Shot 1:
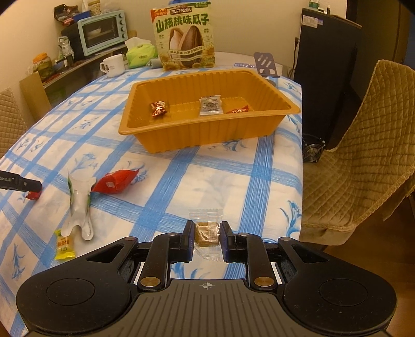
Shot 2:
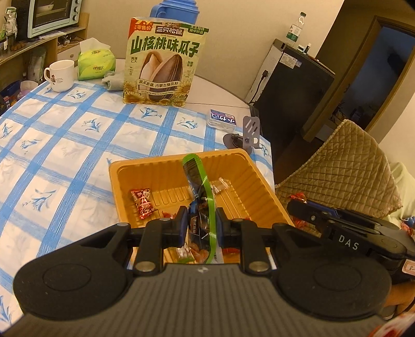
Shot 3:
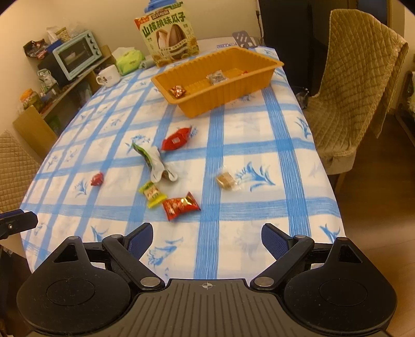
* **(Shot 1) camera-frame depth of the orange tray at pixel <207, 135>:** 11.6 inches
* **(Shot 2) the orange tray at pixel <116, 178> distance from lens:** 10.6 inches
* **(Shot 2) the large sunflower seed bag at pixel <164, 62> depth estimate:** 17.6 inches
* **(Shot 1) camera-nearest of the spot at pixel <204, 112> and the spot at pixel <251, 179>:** The spot at pixel <251, 179>
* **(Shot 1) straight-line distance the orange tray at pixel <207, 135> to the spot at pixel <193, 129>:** 1.1 inches
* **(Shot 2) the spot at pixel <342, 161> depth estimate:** 24.7 inches
